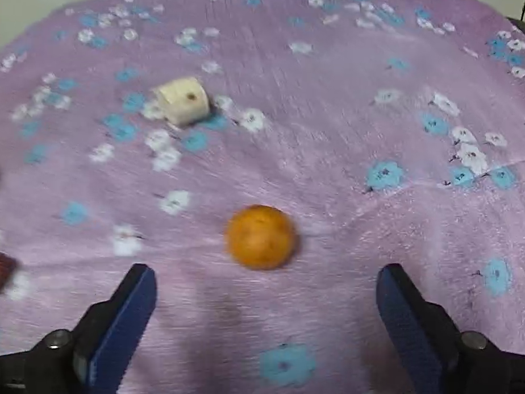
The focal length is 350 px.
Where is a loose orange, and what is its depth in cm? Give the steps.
Location: (263, 237)
Opposite edges: (224, 237), (299, 237)
Size in pixels = 299 - 224 = 75 px
Physical size ≈ 3.5 cm
Distance = focal length * physical size / size in pixels = 350 * 3.5 / 75 = 16.3 cm
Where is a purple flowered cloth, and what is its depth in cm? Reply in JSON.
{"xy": [383, 145], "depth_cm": 21.3}
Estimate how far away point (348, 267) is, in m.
0.162
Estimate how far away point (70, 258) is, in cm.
17.3
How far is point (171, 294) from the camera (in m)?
0.159
